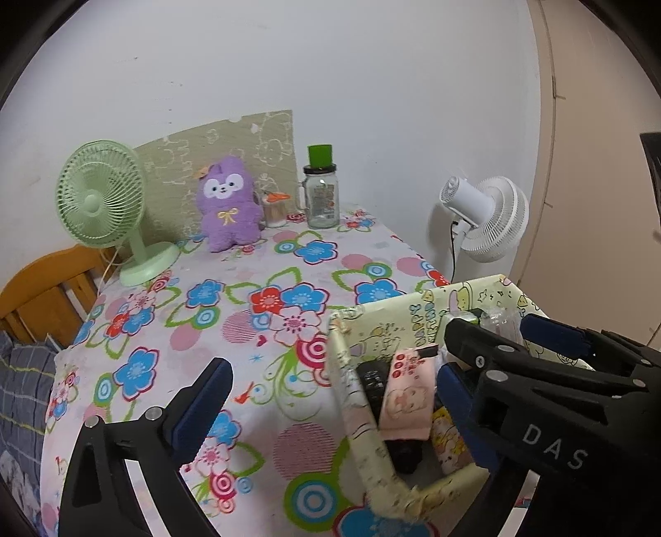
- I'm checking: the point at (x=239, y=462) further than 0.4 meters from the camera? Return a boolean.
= false
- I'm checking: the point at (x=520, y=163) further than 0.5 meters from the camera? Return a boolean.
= true
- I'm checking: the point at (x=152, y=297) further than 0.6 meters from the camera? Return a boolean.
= false
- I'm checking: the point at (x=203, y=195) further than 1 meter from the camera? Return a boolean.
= false
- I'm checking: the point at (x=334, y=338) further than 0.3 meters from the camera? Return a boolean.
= false
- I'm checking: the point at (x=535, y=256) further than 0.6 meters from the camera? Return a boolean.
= true
